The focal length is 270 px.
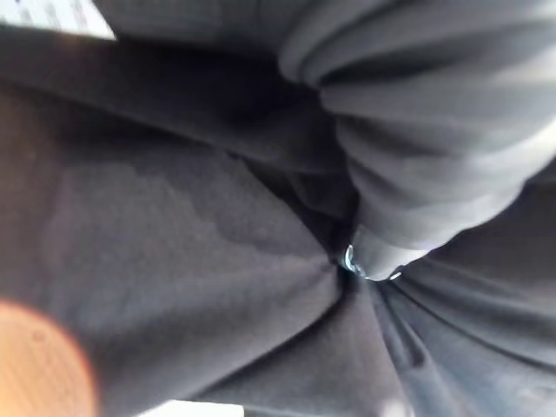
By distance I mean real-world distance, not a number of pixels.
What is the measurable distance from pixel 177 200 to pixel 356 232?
0.054m

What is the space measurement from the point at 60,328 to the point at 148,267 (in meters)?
0.022

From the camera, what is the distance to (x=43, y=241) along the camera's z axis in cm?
6.9

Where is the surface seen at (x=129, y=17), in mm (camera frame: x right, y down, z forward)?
(-62, -83, 109)

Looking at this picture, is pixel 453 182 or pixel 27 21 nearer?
pixel 453 182

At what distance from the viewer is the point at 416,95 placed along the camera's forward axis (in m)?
0.064

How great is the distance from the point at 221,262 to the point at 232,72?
5.1 centimetres

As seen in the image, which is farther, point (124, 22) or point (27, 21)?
point (27, 21)

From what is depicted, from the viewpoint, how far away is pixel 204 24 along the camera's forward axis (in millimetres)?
64

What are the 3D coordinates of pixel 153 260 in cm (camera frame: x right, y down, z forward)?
(-3.5, 1.0, 7.3)

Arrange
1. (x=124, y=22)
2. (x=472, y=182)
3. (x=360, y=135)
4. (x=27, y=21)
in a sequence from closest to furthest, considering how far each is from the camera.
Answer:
(x=360, y=135), (x=472, y=182), (x=124, y=22), (x=27, y=21)

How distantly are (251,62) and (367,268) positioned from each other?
6.1 centimetres

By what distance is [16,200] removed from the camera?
0.071 m

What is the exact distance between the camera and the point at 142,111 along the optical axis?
72 millimetres

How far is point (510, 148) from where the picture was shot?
0.053 meters

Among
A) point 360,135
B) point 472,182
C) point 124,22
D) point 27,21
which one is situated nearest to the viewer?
point 360,135

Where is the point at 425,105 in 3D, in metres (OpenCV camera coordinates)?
(0.034, -0.029, 0.066)

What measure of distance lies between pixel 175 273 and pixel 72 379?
3.0 centimetres

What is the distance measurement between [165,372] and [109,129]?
2.89 inches

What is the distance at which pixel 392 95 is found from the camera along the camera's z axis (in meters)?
0.066

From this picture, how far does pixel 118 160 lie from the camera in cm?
8.4

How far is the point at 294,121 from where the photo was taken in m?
0.067
